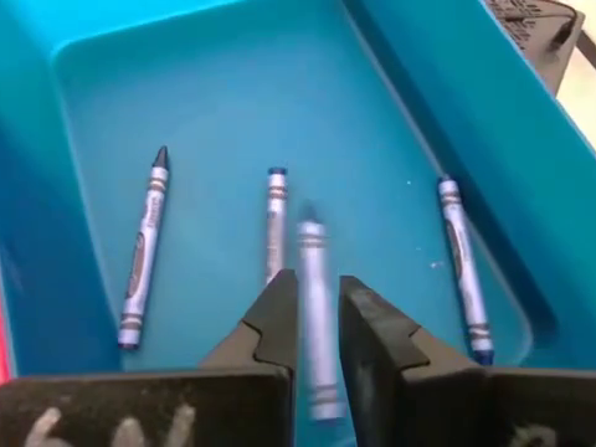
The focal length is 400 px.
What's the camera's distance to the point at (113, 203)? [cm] 19.1 centimeters
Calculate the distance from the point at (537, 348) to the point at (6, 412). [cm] 20.0 centimeters
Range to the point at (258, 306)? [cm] 8.3 centimeters
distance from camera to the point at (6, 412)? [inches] 1.4 inches
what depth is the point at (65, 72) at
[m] 0.218 meters
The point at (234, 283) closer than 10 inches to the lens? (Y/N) Y
